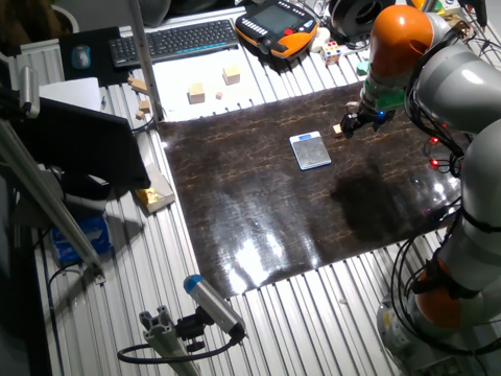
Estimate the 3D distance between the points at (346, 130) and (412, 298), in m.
0.48
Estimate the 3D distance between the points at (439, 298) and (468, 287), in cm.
6.3
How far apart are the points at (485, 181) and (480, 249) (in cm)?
18.5
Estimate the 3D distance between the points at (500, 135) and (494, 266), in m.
0.27
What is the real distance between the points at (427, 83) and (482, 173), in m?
0.23
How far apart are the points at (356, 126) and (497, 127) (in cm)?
55.6
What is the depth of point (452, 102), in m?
0.84
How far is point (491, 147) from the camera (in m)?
0.72
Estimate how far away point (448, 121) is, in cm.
86.5
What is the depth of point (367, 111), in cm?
120.4
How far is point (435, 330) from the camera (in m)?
0.99
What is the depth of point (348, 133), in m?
1.30
